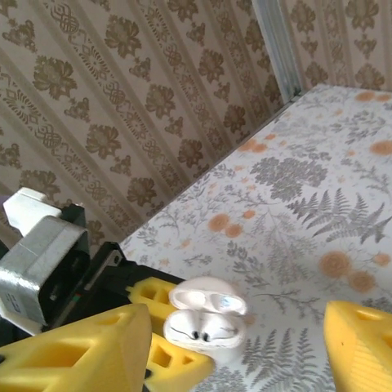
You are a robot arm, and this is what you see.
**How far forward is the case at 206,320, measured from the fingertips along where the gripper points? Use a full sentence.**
The forward distance from the fingertips along the tool axis to the case at 206,320 is 0.066 metres.

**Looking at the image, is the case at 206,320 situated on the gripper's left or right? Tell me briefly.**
The case at 206,320 lies to the gripper's left.

